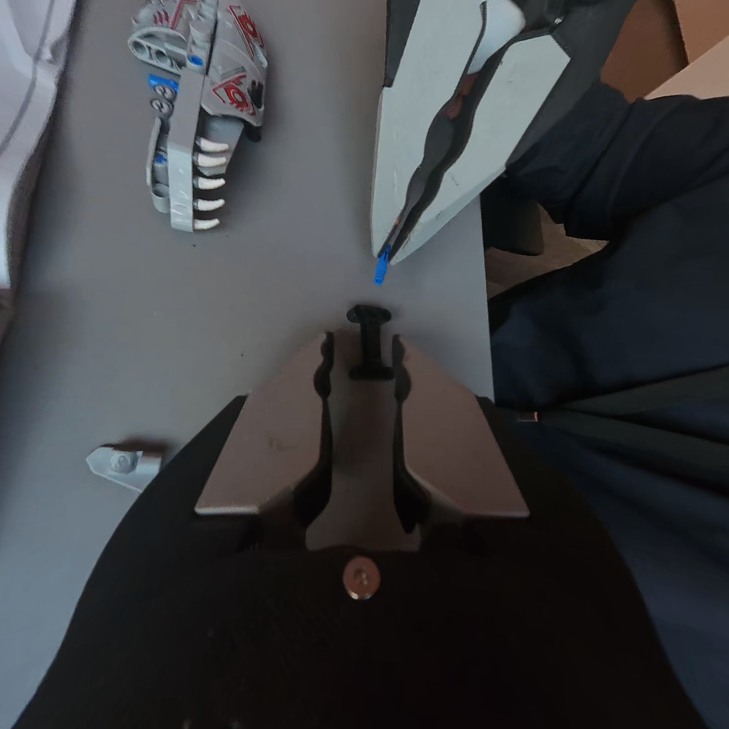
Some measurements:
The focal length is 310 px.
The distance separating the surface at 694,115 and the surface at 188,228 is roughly 40.1 cm.
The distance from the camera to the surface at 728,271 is 19.2 cm.
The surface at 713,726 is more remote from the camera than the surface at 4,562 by 7.2 cm.
